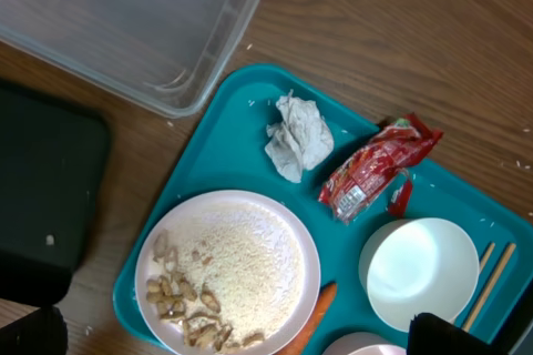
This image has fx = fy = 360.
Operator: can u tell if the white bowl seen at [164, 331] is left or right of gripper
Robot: Left
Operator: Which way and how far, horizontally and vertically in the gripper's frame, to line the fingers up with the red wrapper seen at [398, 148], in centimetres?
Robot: Right 15.7 cm, then down 3.8 cm
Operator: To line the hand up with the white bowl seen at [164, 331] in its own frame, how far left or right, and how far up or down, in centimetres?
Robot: Left 7.5 cm, then down 20.8 cm
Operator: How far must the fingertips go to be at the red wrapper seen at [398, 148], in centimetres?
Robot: 31.4 cm
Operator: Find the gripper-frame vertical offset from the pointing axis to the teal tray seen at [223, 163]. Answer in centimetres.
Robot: Down 5.4 cm
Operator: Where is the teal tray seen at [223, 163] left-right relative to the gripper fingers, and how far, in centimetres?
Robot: Left 1.5 cm
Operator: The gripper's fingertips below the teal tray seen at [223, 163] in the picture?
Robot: Yes
